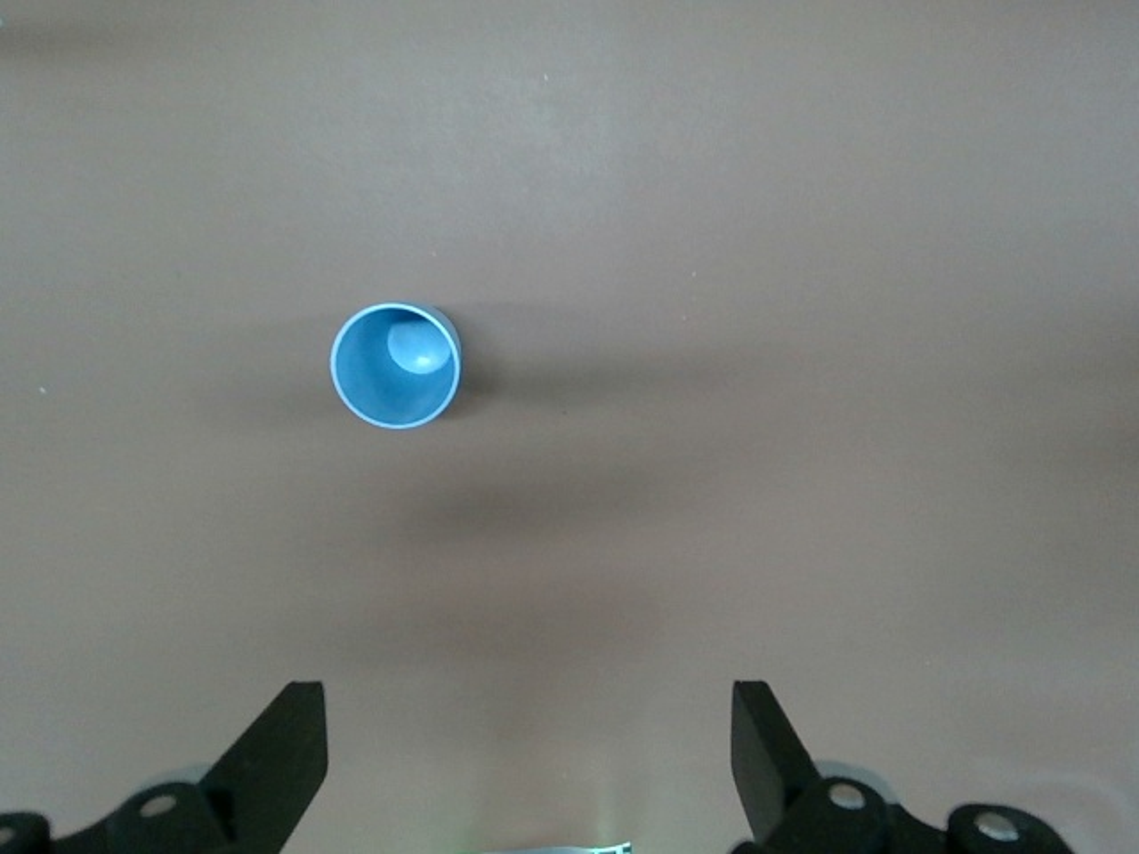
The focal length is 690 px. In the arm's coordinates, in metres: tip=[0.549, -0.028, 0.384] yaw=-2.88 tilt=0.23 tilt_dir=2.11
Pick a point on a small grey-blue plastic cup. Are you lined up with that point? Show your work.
Small grey-blue plastic cup: at (397, 354)
Going straight down, the gripper lands at: (528, 362)
Offset right in the picture ~ -0.100 m
Offset up in the picture ~ 0.010 m
Picture right, in the arm's axes = (cos(yaw), sin(yaw)) = (cos(-2.88), sin(-2.88)) = (-0.966, -0.259)
Picture up, in the arm's axes = (-sin(yaw), cos(yaw)) = (0.259, -0.966)
Move = offset right * picture right + offset up * picture up = -0.100 * (-0.966, -0.259) + 0.010 * (0.259, -0.966) = (0.099, 0.016) m
Target = tip + move = (0.549, -0.028) + (0.099, 0.016) = (0.648, -0.012) m
Distance to move = sqrt(0.099**2 + 0.016**2) = 0.100 m
Lined up (within 0.02 m)? 0.100 >= 0.02, so no
